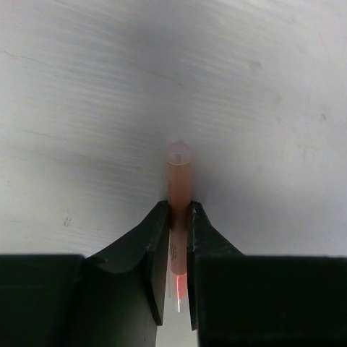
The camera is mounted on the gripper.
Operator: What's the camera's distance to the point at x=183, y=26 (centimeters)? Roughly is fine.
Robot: 11 cm
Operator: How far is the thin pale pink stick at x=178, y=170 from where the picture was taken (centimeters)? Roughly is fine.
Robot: 13 cm
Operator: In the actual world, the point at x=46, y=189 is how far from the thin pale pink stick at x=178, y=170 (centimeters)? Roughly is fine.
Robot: 7 cm
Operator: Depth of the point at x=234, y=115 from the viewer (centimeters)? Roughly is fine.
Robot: 13 cm
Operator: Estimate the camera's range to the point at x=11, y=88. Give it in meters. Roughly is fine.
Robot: 0.12 m
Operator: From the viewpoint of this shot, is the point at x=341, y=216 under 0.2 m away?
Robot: Yes
